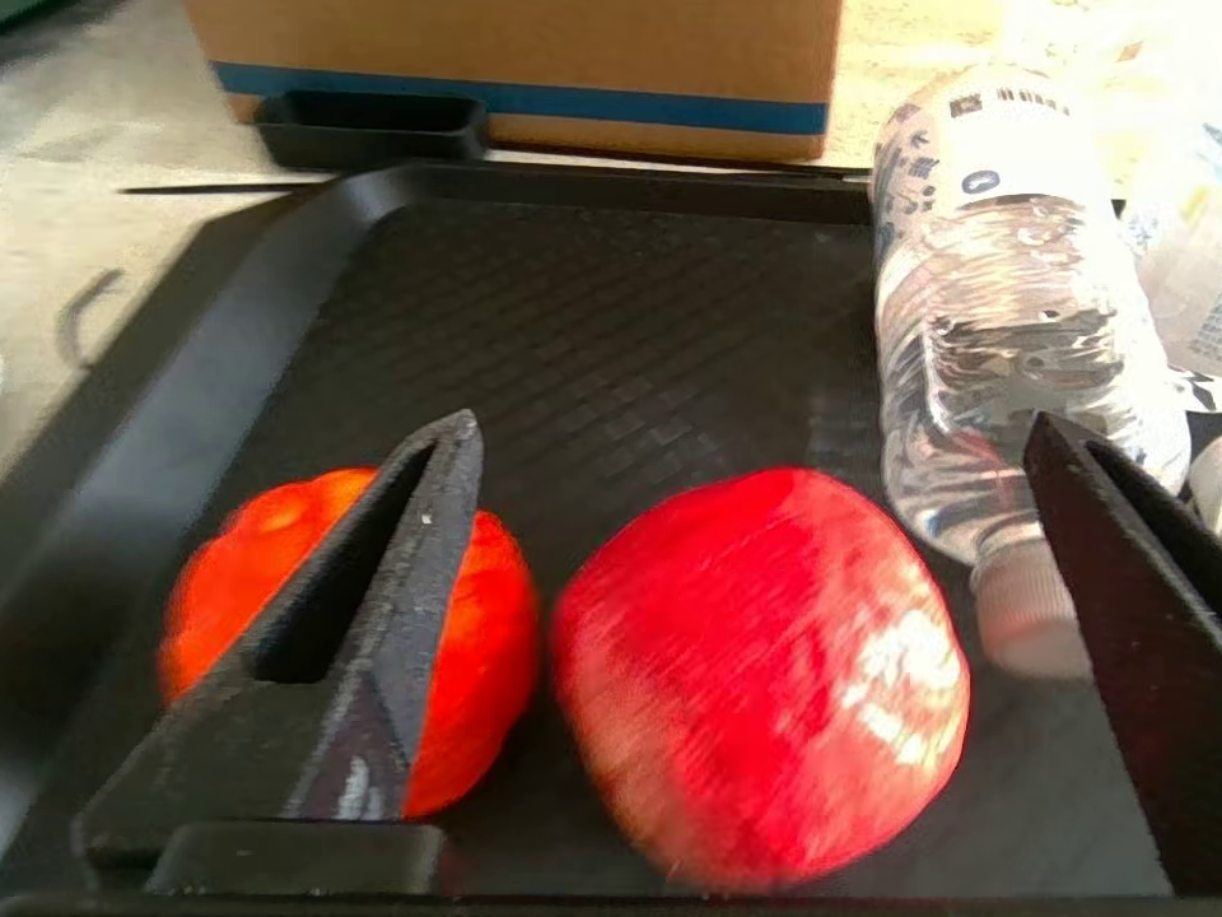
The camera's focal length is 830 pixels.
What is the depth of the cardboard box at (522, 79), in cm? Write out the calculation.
True size ≈ 28.0 cm
Opposite edges: (219, 79), (833, 79)
Apparent size = 833 − 219 = 614 px
Depth = focal length × true size ÷ apparent size = 830 × 28.0 ÷ 614 = 37.9 cm
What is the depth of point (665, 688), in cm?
14.1
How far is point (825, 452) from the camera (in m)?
0.260
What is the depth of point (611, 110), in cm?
36.7
